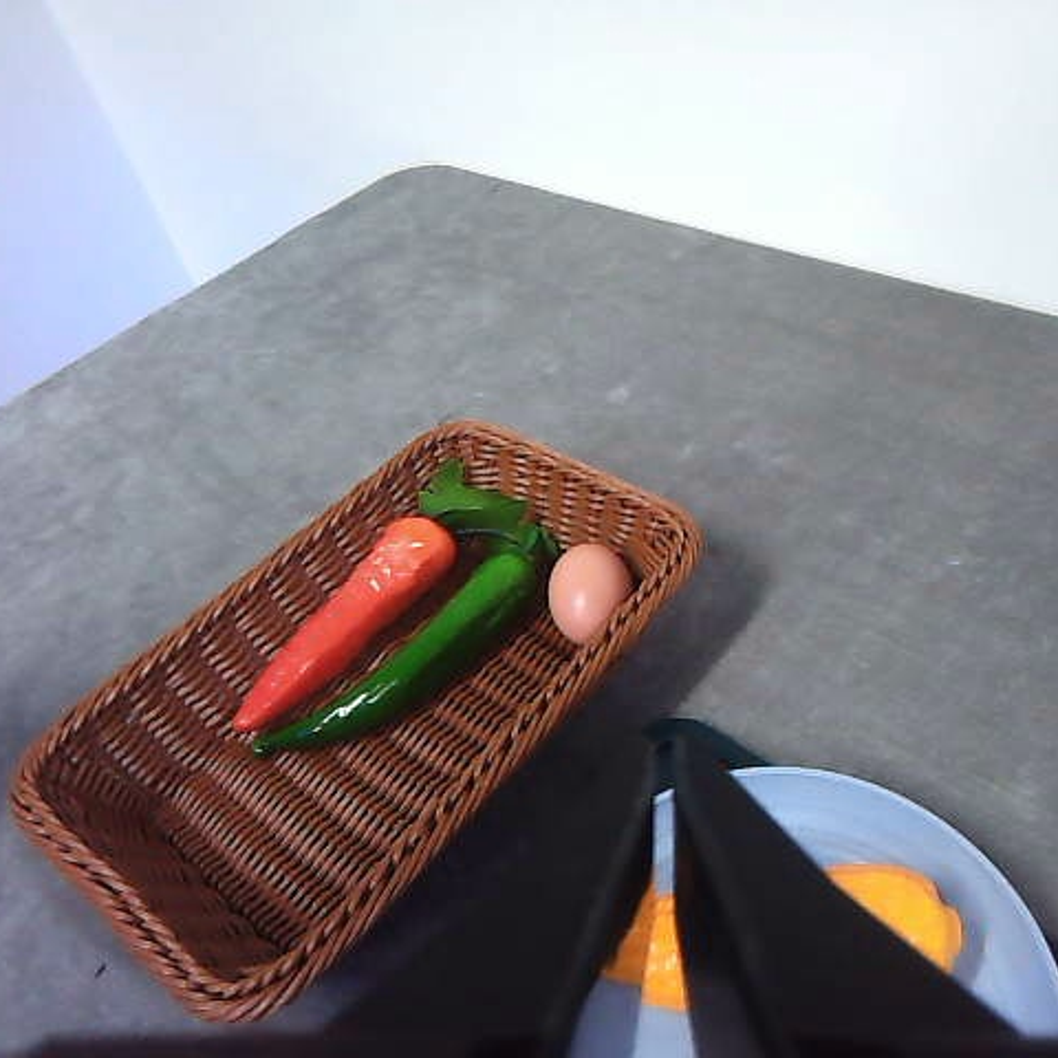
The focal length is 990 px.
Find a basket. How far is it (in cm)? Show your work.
Position in the image: (236, 869)
Edges: (109, 919), (606, 474)
Span in the image = √((606 - 109)² + (919 - 474)²) = 667 px
Physical span ≈ 28.9 cm
Depth = focal length × physical span / span in the image = 990 × 28.9 / 667 = 42.9 cm
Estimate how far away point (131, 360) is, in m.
0.79
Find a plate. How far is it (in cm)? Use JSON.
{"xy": [845, 821], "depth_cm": 41.4}
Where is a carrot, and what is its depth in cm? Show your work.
Position in the image: (413, 552)
Edges: (258, 729), (437, 525)
Span in the image = √((437 - 258)² + (729 - 525)²) = 271 px
Physical span ≈ 13.2 cm
Depth = focal length × physical span / span in the image = 990 × 13.2 / 271 = 48.2 cm
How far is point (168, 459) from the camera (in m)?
0.69
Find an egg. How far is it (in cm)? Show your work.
Position in the image: (589, 583)
Edges: (557, 625), (611, 552)
Span in the image = √((611 - 557)² + (625 - 552)²) = 91 px
Physical span ≈ 4.5 cm
Depth = focal length × physical span / span in the image = 990 × 4.5 / 91 = 49.0 cm
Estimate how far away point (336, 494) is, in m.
0.64
